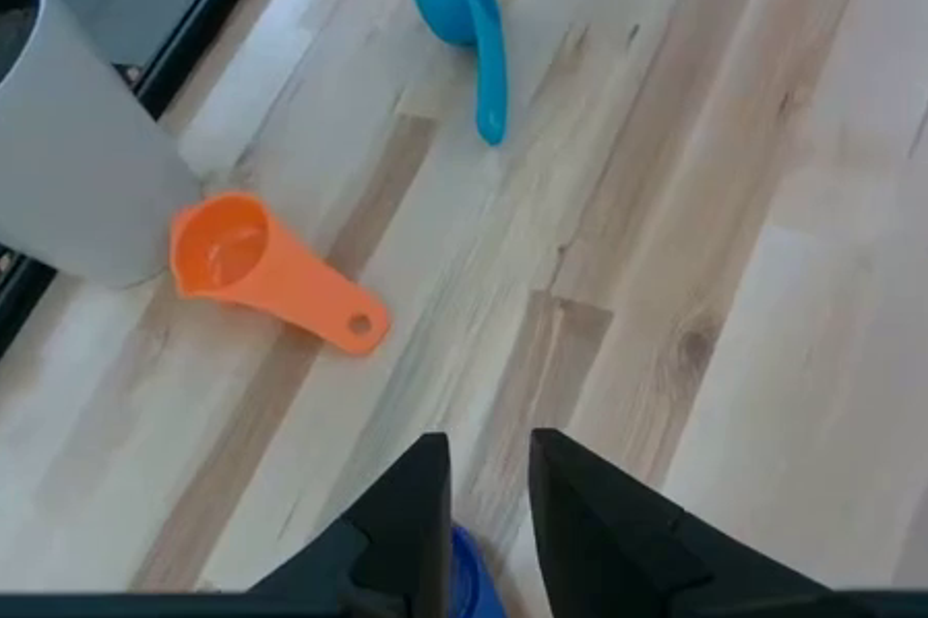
If a robot asked for the item further left, in the camera's view, chose wrongly, which did it take, the orange cup located at (234, 246) or the light blue cup located at (464, 5)? Answer: the light blue cup
If the light blue cup located at (464, 5) and the orange cup located at (234, 246) got mixed up and traded places, where would the light blue cup located at (464, 5) sit relative to the orange cup located at (234, 246) afterward, left or right? Answer: left
Which image direction, right or left, takes a centred tool toward the white plant pot located at (58, 174)? Answer: left
In normalised coordinates running from -1 at the right edge to +1 at the left edge, is the white plant pot located at (58, 174)'s horizontal coordinate negative or positive? Answer: positive
